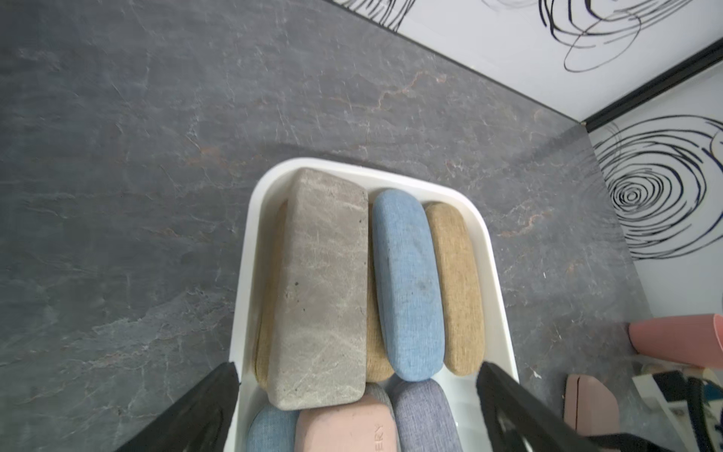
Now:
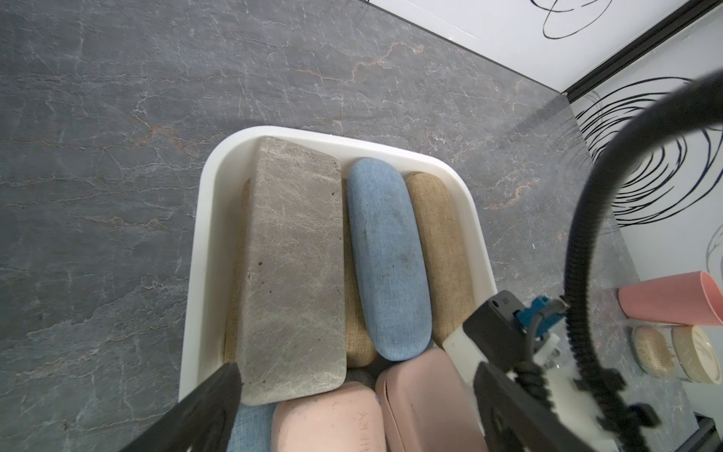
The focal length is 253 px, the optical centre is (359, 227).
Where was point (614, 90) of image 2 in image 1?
[634, 124]
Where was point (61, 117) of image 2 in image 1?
[128, 138]
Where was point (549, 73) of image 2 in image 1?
[568, 103]
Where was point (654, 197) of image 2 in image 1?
[671, 233]
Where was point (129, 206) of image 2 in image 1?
[179, 219]
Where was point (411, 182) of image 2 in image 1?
[431, 212]
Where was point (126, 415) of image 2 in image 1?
[168, 407]
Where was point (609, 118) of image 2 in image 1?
[628, 150]
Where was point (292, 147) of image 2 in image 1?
[327, 178]
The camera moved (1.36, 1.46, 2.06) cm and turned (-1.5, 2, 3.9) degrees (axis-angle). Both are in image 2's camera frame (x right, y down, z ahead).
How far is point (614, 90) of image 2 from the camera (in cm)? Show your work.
Same point in image 1: (634, 124)
Lens distortion: small, but non-square pixels can throw off triangulation
Depth by eye ≈ 64.2 cm
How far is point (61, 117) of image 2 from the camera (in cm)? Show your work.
Same point in image 1: (128, 138)
Lens distortion: small
Corrected for the turn = (128, 138) rotated by (1.5, -2, -3.9) degrees = (103, 144)
Shift in x = 103 - 61 = 42 px
Pixels from centre = 103 - 359 = -256 px
Depth = (focal length * move right - pixels from centre * move ahead) / shift = (253 * 1.36 - (-256) * 2.06) / 42 = (344.08 - (-527.36)) / 42 = 871.44 / 42 = 20.7 cm
